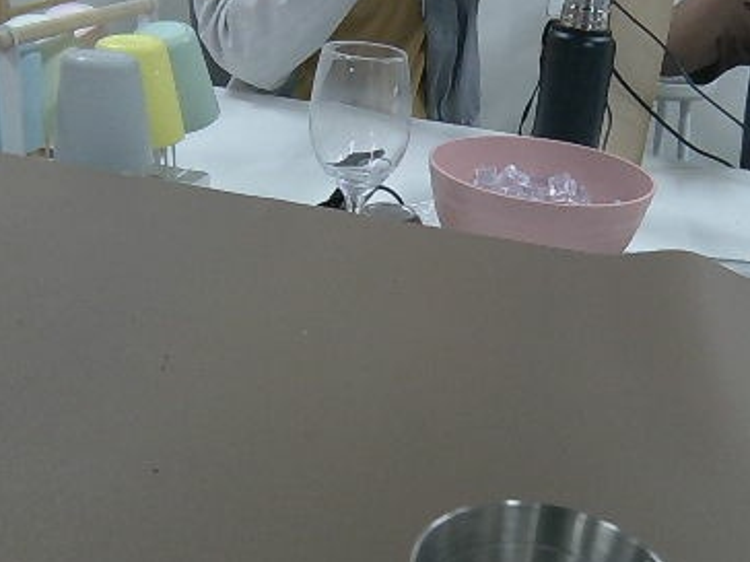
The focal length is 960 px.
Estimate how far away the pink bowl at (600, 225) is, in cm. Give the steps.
Actual span ≈ 17.5 cm
Edges: (431, 173), (645, 208)
Span in pixels = √((645 − 431)² + (208 − 173)²) = 217 px
Distance from the camera = focal length × actual span / span in pixels = 960 × 17.5 / 217 = 77.4 cm
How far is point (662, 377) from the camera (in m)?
0.49
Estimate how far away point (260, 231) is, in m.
0.60
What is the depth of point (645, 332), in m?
0.53
